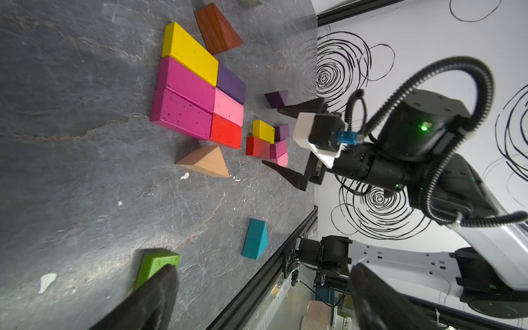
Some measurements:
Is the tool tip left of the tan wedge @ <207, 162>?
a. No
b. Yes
a
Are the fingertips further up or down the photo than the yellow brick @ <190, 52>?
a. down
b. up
a
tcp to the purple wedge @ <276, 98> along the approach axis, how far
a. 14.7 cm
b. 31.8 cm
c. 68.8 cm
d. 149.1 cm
b
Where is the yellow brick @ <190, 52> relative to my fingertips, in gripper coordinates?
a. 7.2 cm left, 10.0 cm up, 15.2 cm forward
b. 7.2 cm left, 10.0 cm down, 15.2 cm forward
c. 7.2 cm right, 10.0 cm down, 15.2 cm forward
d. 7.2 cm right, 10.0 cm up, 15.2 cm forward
a
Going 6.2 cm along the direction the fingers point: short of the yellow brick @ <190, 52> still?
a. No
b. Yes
b
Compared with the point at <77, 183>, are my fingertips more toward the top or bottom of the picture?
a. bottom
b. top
a
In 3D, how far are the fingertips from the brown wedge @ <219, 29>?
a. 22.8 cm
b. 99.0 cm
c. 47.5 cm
a
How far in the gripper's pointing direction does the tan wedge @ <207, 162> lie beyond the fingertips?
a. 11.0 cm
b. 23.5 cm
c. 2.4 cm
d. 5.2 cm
a
